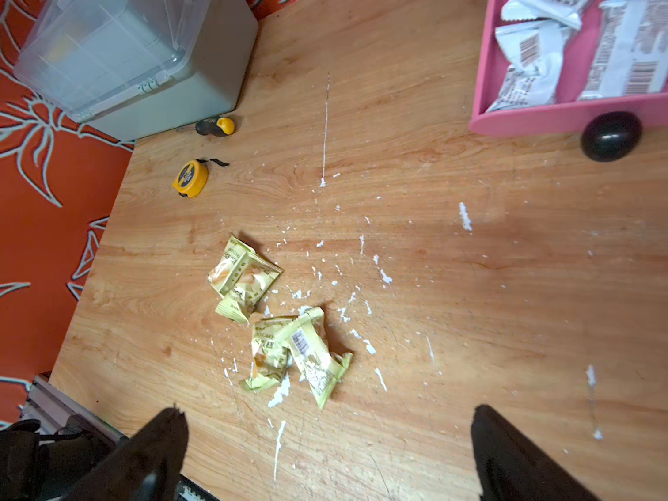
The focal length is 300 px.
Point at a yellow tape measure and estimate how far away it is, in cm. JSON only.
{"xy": [191, 178], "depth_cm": 49.2}
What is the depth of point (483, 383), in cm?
22.7
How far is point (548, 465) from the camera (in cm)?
6.8
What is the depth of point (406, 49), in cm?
36.5
